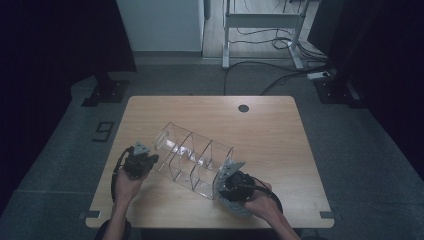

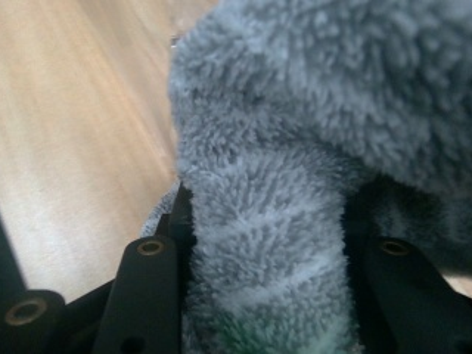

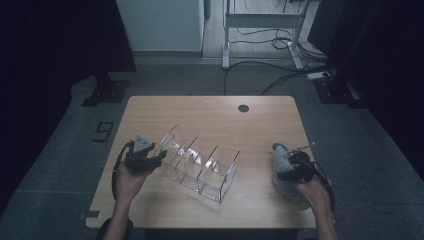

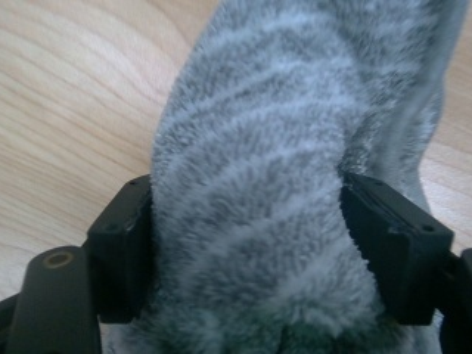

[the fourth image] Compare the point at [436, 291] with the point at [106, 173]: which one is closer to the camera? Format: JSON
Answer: {"estimate": "point at [436, 291]"}
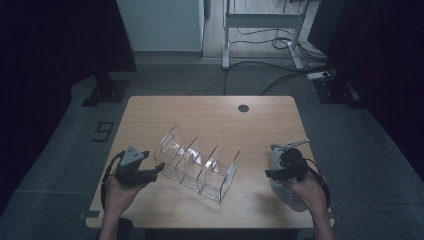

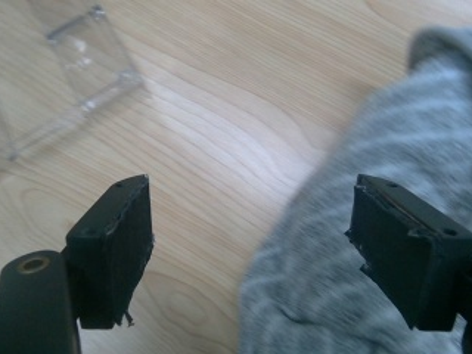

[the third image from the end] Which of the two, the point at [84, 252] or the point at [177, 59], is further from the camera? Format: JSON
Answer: {"estimate": "point at [177, 59]"}
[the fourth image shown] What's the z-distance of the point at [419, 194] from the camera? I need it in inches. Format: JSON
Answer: {"estimate_in": 4.6}
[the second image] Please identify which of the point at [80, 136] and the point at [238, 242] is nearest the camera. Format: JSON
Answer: {"estimate": "point at [238, 242]"}
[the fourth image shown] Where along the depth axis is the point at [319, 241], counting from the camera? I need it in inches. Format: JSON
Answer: {"estimate_in": 3.0}
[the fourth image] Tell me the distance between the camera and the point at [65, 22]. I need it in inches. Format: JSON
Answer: {"estimate_in": 5.6}
